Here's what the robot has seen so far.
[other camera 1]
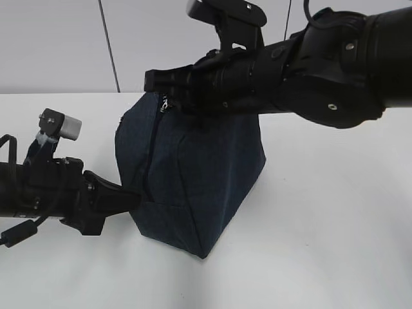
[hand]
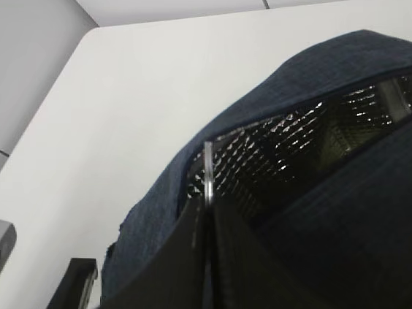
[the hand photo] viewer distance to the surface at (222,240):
9 centimeters
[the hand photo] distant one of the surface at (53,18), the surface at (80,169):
The surface at (53,18)
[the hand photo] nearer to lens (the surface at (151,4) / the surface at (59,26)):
The surface at (151,4)
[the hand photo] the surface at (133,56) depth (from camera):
60 centimeters
